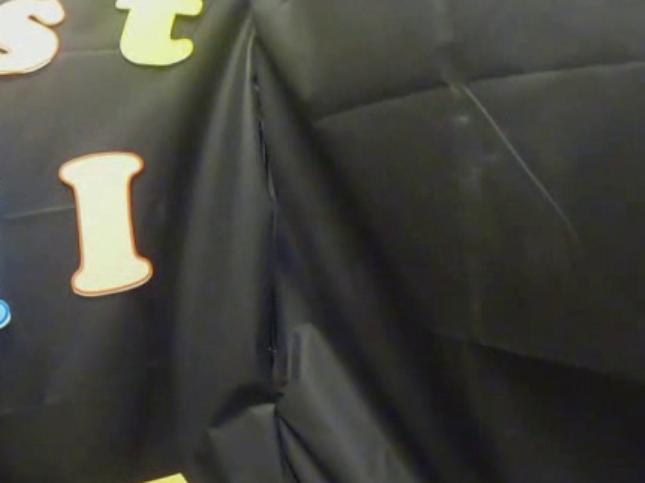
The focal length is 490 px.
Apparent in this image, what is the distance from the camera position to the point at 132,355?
0.750 meters

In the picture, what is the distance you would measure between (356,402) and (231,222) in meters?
0.410

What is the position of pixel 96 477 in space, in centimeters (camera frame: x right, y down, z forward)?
(-41.5, 43.3, 66.9)

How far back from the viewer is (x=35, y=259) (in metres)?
0.656

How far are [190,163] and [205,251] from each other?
7.36 inches

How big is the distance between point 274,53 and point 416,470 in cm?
79.9

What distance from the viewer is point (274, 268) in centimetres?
82.6

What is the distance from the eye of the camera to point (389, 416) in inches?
24.36

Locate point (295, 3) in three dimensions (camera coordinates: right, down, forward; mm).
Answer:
(-63, -493, 763)

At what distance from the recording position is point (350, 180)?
622mm

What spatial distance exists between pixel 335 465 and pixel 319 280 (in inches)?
12.94

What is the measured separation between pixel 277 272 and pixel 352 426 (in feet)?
1.060

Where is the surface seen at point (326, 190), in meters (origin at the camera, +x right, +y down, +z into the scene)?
(0.005, -0.084, 0.688)

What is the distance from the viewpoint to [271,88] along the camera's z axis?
0.804m

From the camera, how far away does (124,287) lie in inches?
29.66

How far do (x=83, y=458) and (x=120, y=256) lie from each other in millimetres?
392

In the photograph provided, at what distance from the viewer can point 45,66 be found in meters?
0.666

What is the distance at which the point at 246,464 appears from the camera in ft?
2.459
